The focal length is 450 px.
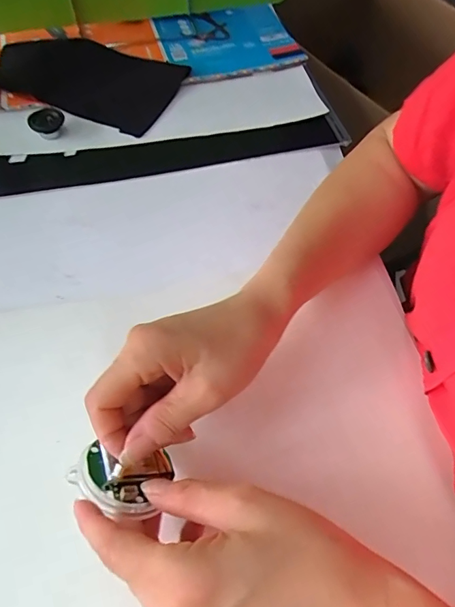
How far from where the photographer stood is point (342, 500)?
28.6 cm

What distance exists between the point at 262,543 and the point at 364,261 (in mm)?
242

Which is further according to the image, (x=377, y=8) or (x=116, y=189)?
(x=377, y=8)

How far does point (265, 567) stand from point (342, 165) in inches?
12.07

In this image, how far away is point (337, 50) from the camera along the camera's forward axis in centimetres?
115.4

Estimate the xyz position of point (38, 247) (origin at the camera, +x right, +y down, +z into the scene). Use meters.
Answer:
(-0.170, -0.051, 0.401)

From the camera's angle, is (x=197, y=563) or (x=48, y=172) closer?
(x=197, y=563)

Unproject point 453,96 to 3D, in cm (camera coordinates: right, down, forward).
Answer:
(15.0, -13.7, 29.5)

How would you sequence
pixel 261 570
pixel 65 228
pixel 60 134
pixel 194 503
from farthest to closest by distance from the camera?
1. pixel 60 134
2. pixel 65 228
3. pixel 194 503
4. pixel 261 570

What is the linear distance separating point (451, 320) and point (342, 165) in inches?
7.11

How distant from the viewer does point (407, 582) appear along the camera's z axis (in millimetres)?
201

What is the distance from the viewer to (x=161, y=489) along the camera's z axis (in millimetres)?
243

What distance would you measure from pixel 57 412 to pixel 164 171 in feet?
0.813

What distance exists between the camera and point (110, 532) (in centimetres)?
21.6

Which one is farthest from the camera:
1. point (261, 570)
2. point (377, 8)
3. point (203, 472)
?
point (377, 8)

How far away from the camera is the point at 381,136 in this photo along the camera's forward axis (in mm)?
378

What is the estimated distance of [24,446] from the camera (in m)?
0.317

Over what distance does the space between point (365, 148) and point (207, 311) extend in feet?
0.703

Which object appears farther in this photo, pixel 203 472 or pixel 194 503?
pixel 203 472

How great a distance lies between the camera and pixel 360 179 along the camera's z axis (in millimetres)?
347

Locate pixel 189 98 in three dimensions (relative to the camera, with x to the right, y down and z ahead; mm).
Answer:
(-43, -232, 505)

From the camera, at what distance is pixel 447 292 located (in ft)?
0.840

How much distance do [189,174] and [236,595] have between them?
36.3cm
